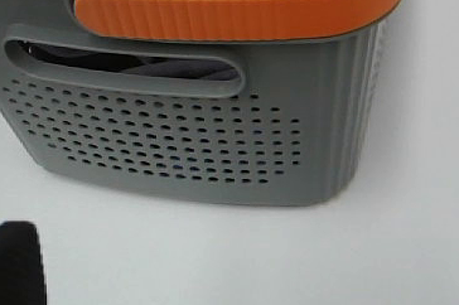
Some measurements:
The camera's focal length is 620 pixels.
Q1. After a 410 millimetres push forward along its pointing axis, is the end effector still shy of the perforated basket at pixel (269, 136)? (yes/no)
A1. no

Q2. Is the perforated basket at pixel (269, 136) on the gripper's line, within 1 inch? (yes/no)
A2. no

